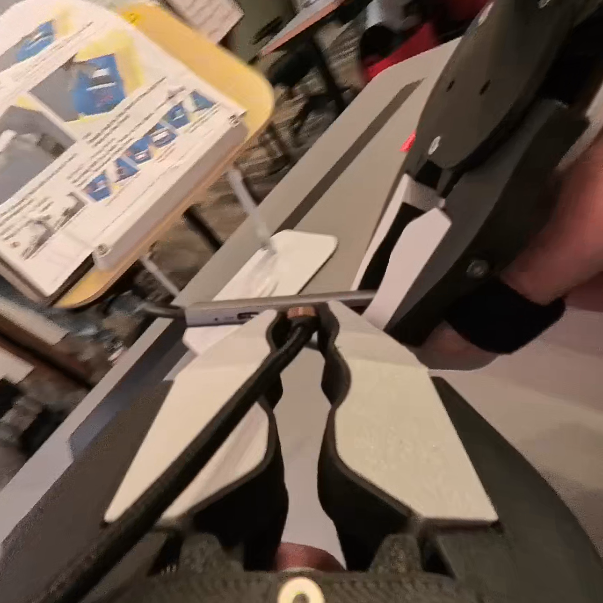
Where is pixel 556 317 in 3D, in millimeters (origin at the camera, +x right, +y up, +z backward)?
(78, -6, -114)

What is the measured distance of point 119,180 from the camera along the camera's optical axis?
0.403 meters

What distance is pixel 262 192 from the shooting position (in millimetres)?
3141

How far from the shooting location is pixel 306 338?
0.121 meters

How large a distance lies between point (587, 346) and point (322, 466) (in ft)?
0.740

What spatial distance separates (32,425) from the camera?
2263 mm

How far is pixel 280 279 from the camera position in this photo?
502 mm

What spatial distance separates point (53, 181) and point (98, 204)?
0.181ft

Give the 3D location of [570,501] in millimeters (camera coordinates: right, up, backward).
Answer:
(137, -102, -180)

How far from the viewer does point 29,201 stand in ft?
1.292

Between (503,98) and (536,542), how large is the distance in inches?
3.82

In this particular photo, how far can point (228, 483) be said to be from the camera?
2.56 inches

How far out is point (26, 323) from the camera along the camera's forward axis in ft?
11.528

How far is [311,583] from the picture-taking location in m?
0.047

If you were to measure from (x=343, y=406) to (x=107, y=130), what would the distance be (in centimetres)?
45.0

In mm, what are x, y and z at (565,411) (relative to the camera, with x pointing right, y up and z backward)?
(152, -65, -210)

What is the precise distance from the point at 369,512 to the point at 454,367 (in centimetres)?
9.4

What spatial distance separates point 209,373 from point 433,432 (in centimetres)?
5.4
